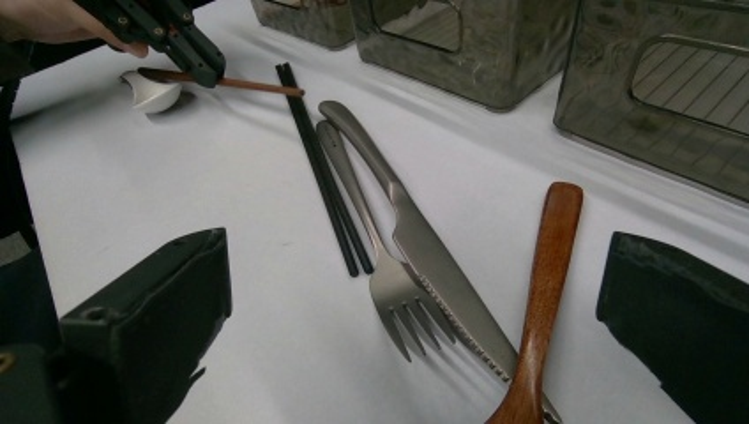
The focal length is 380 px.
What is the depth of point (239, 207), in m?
0.230
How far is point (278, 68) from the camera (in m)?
0.339
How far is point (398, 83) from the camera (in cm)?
28.8
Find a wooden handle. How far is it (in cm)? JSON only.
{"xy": [541, 301], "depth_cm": 14.8}
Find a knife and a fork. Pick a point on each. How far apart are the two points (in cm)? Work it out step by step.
Knife: at (446, 283), depth ≈ 16.4 cm
Fork: at (403, 304), depth ≈ 16.3 cm
Difference in the image plane ≈ 2.0 cm
Depth difference = 16.4 − 16.3 = 0.1 cm
Straight-line distance = √(difference in the image plane² + depth difference²) = √(2.0² + 0.1²) = 2.0 cm
